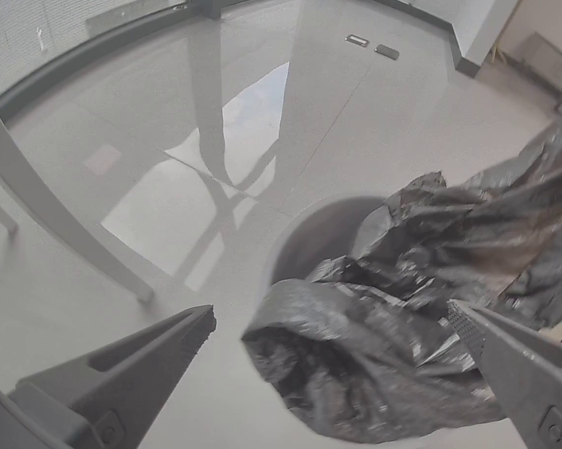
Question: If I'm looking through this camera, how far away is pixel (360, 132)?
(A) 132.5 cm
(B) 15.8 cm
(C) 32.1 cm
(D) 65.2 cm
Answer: D

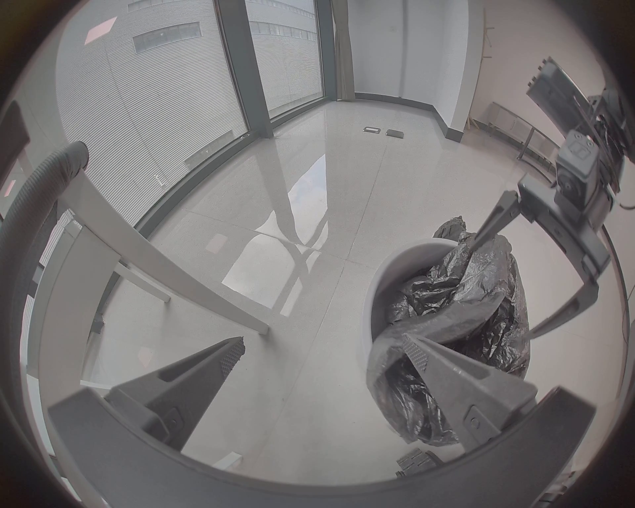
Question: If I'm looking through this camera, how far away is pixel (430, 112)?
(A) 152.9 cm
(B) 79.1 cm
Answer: A

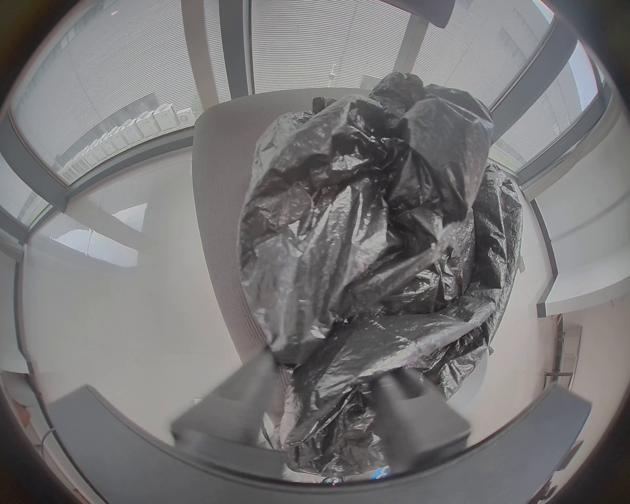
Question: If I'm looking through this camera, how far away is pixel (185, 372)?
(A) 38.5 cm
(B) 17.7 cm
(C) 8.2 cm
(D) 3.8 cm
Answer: A

